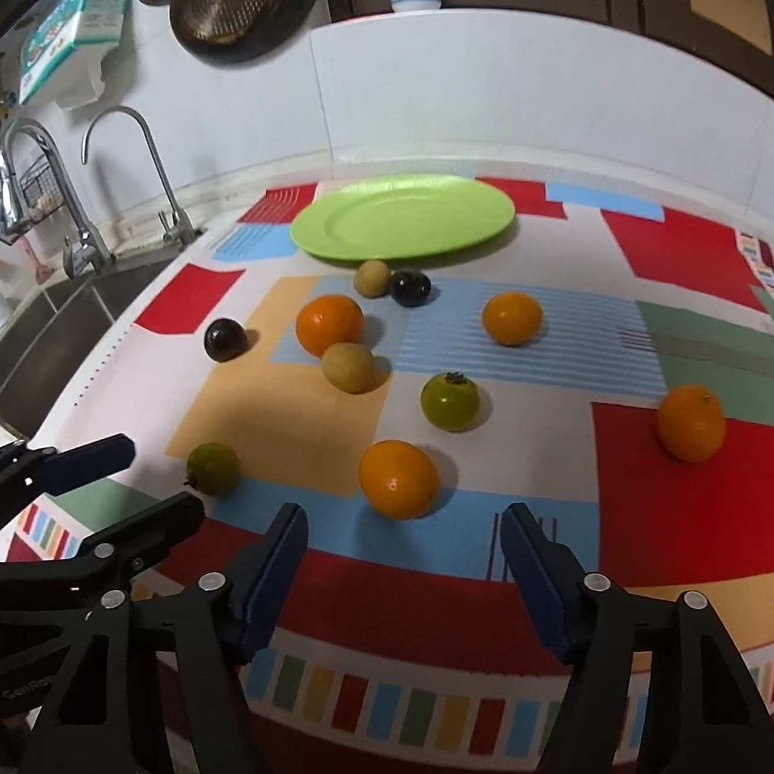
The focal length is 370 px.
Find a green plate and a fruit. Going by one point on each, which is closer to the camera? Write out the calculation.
Green plate: at (403, 216), depth ≈ 33.2 cm
Fruit: at (399, 482), depth ≈ 13.7 cm
Comparison: 13.7 < 33.2
Closer to the camera: fruit
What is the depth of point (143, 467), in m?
0.182
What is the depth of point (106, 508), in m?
0.166
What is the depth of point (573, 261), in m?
0.268
